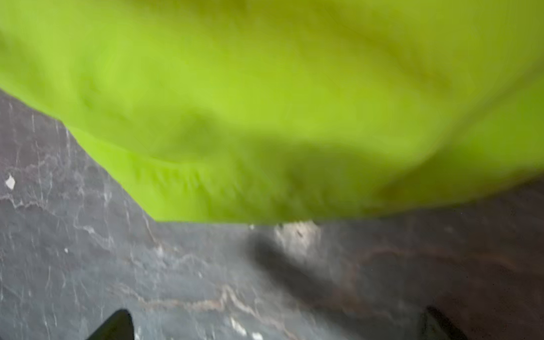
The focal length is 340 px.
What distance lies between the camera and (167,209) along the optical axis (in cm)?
12.3

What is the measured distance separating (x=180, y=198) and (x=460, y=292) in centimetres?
8.9

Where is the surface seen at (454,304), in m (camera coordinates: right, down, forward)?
(0.051, 0.035, 0.097)

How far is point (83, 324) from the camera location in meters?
0.178

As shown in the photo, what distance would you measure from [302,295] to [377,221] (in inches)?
1.45

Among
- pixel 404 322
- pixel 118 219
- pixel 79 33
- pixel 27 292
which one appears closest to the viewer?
pixel 79 33

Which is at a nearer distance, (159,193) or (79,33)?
(79,33)

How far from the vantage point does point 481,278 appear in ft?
0.305

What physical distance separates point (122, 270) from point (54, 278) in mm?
55

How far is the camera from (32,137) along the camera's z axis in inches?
6.75

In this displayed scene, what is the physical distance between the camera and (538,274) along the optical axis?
3.43 inches

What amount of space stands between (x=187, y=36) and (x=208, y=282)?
0.307ft

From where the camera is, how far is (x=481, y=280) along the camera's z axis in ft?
0.306

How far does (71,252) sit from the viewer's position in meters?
0.173

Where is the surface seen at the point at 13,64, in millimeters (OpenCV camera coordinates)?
(-68, -26, 86)

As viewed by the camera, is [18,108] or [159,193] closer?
[159,193]

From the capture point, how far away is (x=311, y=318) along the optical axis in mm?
118

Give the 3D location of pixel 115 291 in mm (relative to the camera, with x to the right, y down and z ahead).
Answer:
(-73, 52, 162)

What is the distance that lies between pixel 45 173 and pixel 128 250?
0.063 m

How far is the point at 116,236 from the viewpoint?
0.511ft

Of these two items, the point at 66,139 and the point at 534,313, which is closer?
the point at 534,313

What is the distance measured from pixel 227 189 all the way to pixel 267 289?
0.132 feet

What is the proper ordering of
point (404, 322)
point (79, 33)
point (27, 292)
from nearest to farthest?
1. point (79, 33)
2. point (404, 322)
3. point (27, 292)
